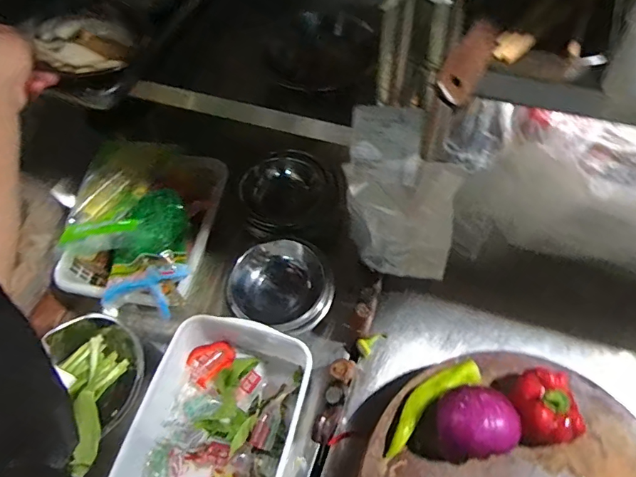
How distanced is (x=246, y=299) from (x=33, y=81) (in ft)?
1.344

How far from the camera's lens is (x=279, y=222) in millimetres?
864

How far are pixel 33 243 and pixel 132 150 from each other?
0.260m

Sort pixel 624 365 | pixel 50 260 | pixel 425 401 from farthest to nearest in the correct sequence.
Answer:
pixel 50 260 > pixel 624 365 > pixel 425 401

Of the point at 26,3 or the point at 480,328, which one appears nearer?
the point at 480,328

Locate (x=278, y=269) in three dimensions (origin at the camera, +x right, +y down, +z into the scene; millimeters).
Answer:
(-69, 54, 806)

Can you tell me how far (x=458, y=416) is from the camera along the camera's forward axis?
56.7cm

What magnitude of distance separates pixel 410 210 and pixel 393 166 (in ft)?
0.408

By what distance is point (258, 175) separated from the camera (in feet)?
2.815

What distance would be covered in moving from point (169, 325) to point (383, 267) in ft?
1.334

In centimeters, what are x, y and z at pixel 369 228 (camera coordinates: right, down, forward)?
(7.7, -1.6, 69.3)

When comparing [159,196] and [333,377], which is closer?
[333,377]

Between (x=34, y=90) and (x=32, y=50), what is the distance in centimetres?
4.9

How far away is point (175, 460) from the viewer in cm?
71.2

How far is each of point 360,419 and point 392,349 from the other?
0.396 feet

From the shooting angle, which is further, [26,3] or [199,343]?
[26,3]

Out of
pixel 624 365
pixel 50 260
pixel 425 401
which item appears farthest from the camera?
pixel 50 260

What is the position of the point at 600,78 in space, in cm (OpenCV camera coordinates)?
(25.5, -14.4, 41.7)

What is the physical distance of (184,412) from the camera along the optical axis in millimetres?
738

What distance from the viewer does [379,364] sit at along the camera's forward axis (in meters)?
0.753

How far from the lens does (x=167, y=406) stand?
729 millimetres

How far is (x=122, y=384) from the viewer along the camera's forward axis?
771mm

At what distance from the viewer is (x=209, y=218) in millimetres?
816
